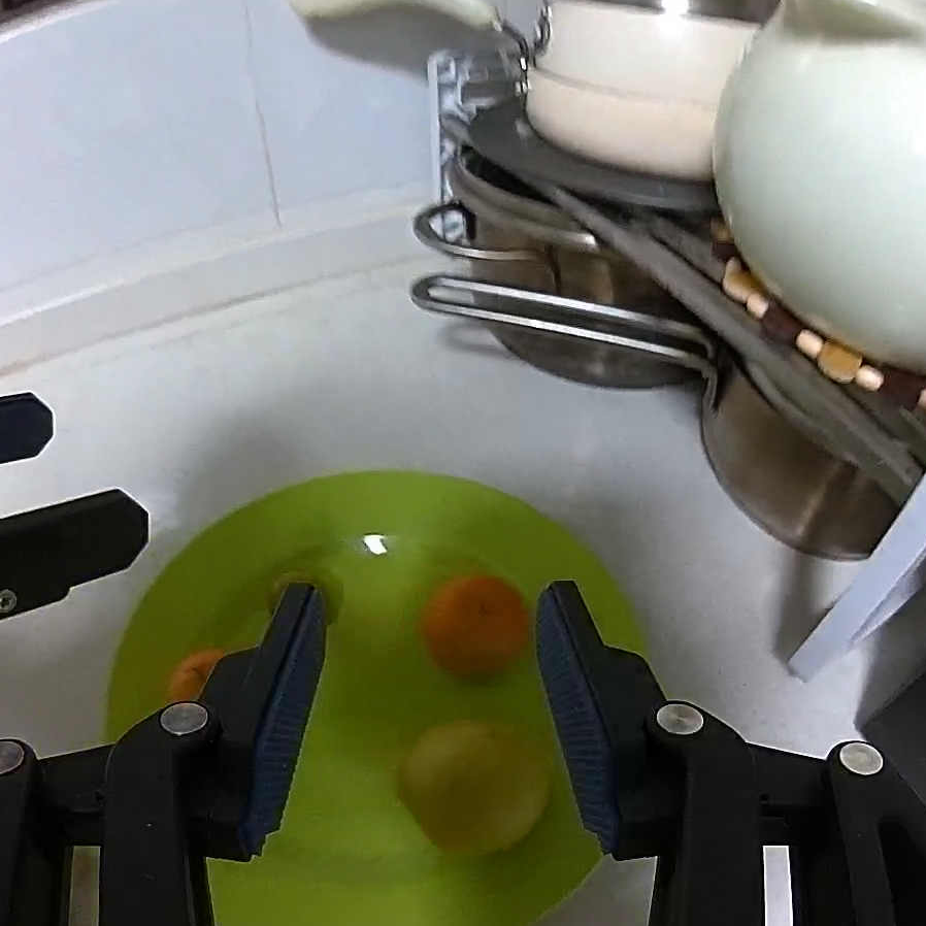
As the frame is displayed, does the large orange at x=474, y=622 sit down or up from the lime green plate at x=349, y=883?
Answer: up
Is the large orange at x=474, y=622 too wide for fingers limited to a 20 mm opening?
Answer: yes
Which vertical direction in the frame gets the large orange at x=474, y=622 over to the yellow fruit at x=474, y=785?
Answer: down
